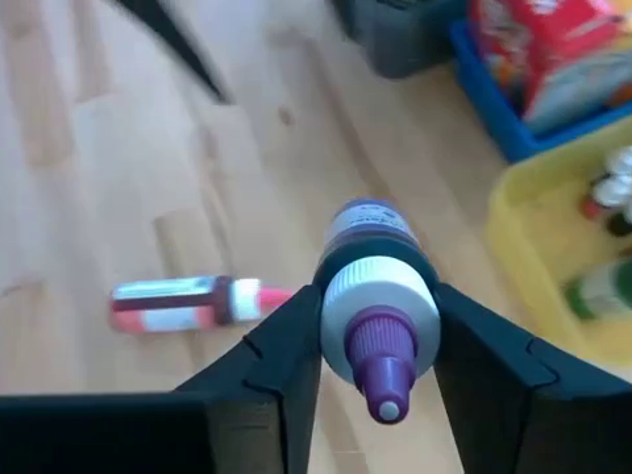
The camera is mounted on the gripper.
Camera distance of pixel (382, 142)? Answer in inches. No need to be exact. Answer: 13
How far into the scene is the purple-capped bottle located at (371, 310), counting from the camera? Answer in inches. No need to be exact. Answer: 3
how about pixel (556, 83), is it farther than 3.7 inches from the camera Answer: yes
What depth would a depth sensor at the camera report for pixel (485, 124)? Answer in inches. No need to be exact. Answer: 13
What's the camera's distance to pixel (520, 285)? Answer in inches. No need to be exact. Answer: 11
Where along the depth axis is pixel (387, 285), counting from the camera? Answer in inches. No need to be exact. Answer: 3
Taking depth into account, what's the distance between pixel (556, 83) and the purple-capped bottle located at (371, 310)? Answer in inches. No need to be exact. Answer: 9
